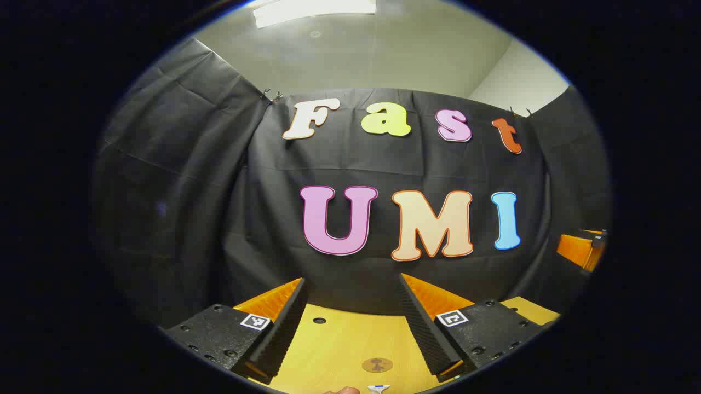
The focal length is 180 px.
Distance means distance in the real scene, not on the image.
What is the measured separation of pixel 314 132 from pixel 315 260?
0.735 meters

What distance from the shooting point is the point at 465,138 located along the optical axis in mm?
711

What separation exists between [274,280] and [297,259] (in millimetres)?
180

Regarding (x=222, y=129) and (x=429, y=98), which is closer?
(x=222, y=129)

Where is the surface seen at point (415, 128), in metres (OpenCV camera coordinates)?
(0.338, -0.409, 0.778)

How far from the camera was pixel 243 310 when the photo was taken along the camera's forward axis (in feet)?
0.251

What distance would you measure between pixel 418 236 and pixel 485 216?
323 millimetres

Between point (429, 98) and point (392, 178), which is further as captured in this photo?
point (429, 98)

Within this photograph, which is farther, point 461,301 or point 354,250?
point 354,250

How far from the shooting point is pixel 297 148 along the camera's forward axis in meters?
0.855

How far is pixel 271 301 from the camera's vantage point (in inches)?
3.80

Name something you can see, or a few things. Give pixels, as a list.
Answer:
- ceiling light (312, 10)
- coaster (377, 364)

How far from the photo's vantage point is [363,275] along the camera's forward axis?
61.8 cm

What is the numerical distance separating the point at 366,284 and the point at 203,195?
824 millimetres

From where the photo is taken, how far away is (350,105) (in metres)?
0.914

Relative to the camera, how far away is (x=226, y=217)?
70.8cm

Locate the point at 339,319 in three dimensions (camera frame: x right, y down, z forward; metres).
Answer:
(-0.039, 0.553, 0.557)

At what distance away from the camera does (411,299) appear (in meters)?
0.101
